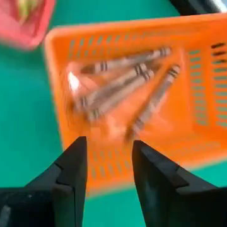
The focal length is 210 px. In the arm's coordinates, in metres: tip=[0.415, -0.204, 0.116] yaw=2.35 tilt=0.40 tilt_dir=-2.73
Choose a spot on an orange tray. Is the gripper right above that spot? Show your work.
Orange tray: pixel (216, 95)
Spot straight below the gripper: (87, 134)
Error right in the image ≈ 0.109 m
Error up in the image ≈ 0.037 m
Image right, in the arm's axes = (cos(yaw), sin(yaw)) = (cos(2.35), sin(2.35)) = (-0.703, 0.711)
Image up, in the arm's axes = (-sin(yaw), cos(yaw)) = (-0.711, -0.703)
Move = error right · image right + error up · image up = 0.109 · (-0.703, 0.711) + 0.037 · (-0.711, -0.703) = (-0.103, 0.051) m
Goal = tip + move = (0.415, -0.204) + (-0.103, 0.051) = (0.312, -0.153) m
Length of the move = √((-0.103)² + 0.051²) = 0.115 m
Lined up (within 0.02 m)? 0.115 ≥ 0.02, so no
